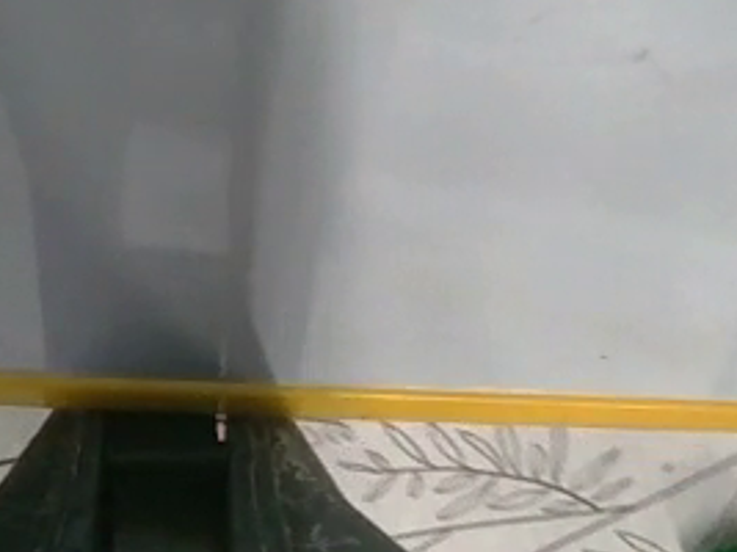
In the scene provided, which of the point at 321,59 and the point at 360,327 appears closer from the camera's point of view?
the point at 321,59

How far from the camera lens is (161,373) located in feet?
0.448

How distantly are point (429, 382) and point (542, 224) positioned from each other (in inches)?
1.13

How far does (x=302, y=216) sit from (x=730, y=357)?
0.175 feet

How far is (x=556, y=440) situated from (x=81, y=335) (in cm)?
7.6

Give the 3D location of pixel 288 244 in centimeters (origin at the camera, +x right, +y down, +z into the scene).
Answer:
(-0.8, -0.3, 11.7)

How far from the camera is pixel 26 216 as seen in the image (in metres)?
0.114

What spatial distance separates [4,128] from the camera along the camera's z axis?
103mm

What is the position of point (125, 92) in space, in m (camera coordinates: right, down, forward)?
(-0.021, -0.016, 0.100)

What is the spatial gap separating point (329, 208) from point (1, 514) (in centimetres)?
4.1

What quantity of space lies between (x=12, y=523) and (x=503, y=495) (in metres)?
0.093

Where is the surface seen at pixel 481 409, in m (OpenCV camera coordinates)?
(0.013, 0.016, 0.142)

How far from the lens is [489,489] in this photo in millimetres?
174

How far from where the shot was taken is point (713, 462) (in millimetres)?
181

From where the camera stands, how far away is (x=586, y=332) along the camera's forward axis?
0.130 meters

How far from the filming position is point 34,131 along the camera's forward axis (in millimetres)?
104

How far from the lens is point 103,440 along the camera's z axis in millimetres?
120

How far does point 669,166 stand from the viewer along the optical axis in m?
0.110

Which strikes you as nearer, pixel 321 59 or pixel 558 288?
pixel 321 59

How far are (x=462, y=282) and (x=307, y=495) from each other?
0.028 meters
